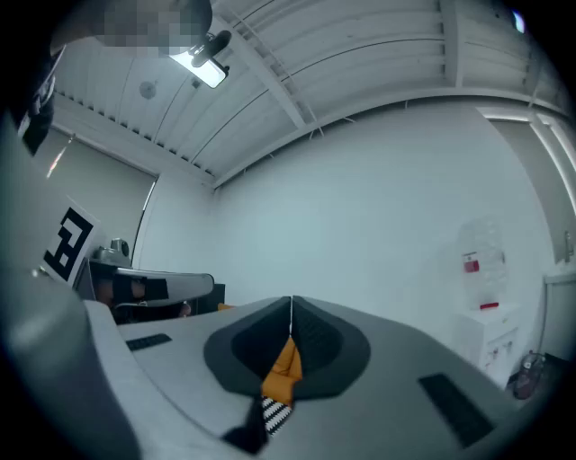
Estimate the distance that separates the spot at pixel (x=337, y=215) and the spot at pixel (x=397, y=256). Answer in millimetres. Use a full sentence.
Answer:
The Euclidean distance from the spot at pixel (x=337, y=215) to the spot at pixel (x=397, y=256) measures 523 millimetres.
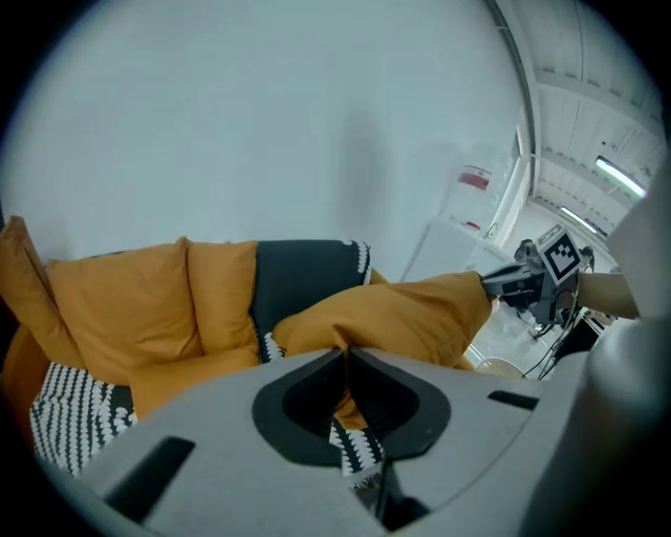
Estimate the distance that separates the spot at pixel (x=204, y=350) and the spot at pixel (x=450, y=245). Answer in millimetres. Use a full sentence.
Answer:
The Euclidean distance from the spot at pixel (x=204, y=350) to the spot at pixel (x=450, y=245) measures 1083 millimetres.
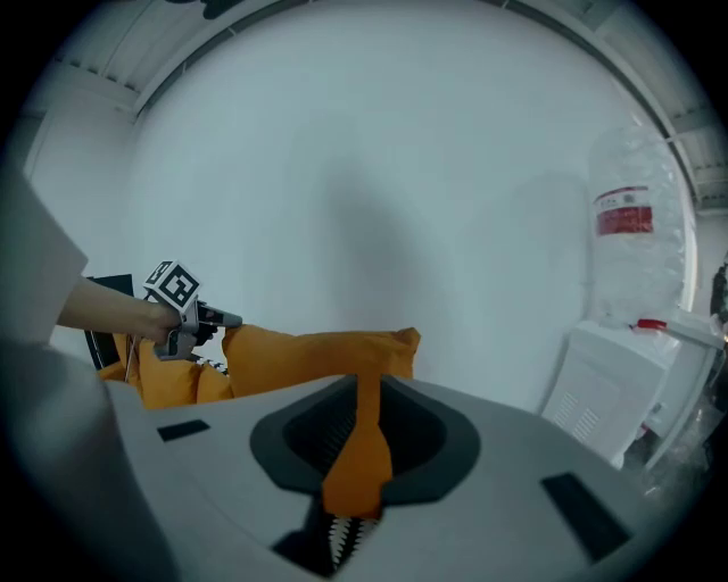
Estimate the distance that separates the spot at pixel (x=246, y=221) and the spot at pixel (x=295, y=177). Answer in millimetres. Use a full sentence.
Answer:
The Euclidean distance from the spot at pixel (x=246, y=221) to the spot at pixel (x=295, y=177) measures 180 millimetres.
